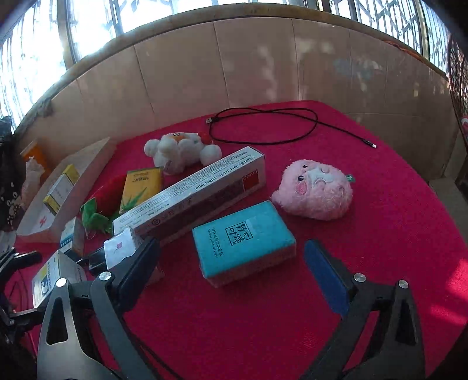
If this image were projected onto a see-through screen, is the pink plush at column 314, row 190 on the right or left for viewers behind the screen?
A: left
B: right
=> A: left
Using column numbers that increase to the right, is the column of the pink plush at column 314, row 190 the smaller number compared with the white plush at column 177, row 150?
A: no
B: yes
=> A: no
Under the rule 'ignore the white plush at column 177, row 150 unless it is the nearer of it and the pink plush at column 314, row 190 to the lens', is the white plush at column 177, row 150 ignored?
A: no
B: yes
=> B: yes
